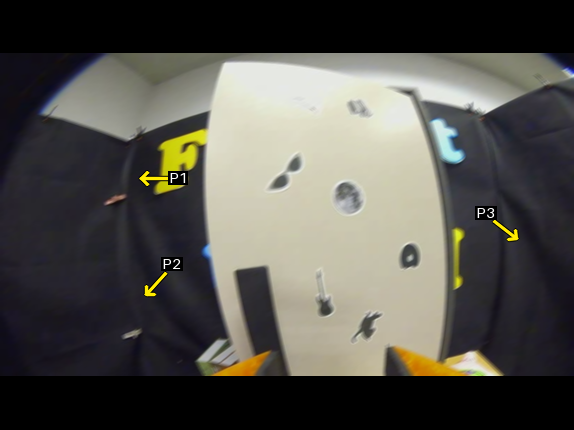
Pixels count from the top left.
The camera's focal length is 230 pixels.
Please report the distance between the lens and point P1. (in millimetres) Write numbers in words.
eight hundred fifteen millimetres
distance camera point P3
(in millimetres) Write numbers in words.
six hundred three millimetres
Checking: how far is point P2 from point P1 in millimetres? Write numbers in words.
five hundred twenty-one millimetres
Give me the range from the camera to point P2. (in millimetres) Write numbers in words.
seven hundred thirty-seven millimetres
